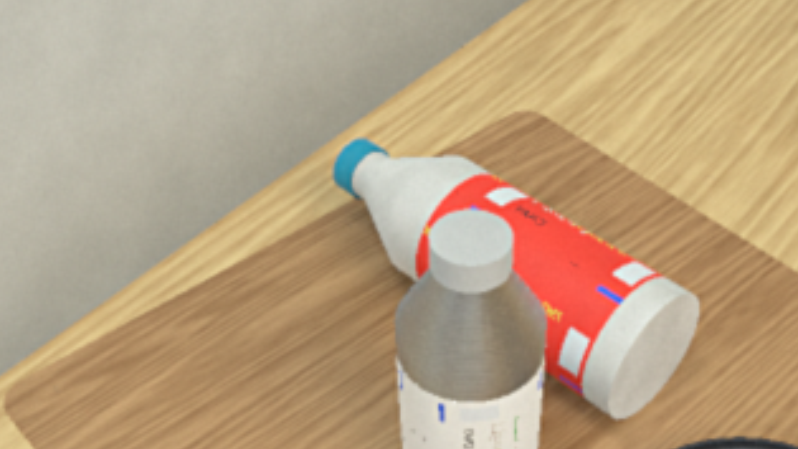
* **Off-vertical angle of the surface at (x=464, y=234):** 90 degrees
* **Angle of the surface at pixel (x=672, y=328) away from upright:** 0 degrees
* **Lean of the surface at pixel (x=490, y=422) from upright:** 0 degrees
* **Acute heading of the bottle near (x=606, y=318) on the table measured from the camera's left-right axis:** 47 degrees
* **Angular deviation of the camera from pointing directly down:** 49 degrees
